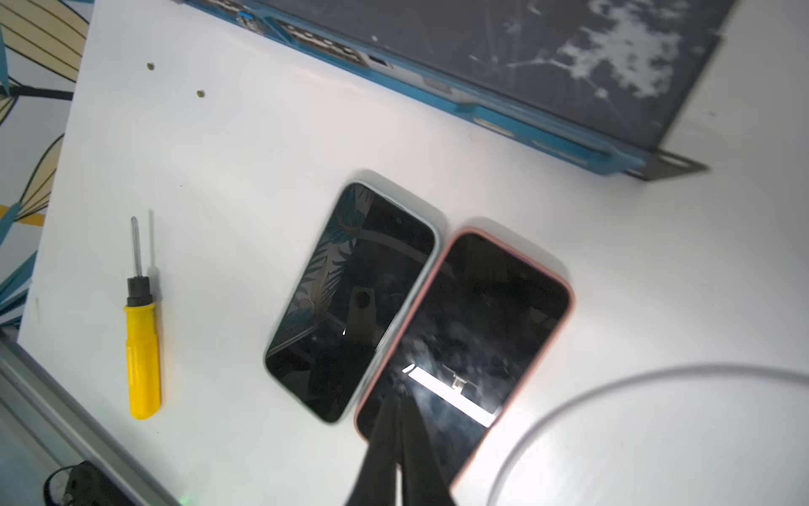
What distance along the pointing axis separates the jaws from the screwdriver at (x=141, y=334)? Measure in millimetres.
115 millimetres along the approach axis.
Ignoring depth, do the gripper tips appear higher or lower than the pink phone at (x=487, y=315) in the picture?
In the picture, the gripper tips appear lower than the pink phone at (x=487, y=315).
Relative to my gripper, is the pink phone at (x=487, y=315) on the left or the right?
Right, no doubt.
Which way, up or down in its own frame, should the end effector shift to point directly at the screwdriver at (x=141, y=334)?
Go down.
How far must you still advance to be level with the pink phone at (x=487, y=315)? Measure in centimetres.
6.8 centimetres in the pointing direction.
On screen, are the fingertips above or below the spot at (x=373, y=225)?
In the image, the fingertips are below the spot at (x=373, y=225).
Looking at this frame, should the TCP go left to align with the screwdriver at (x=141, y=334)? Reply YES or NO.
YES.
